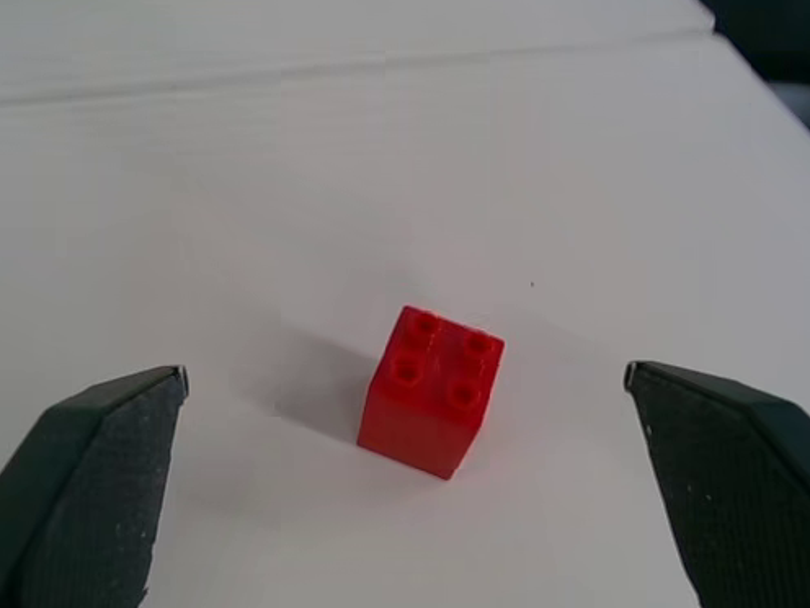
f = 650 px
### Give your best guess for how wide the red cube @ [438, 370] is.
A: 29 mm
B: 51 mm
A

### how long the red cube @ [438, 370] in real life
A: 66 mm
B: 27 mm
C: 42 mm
C

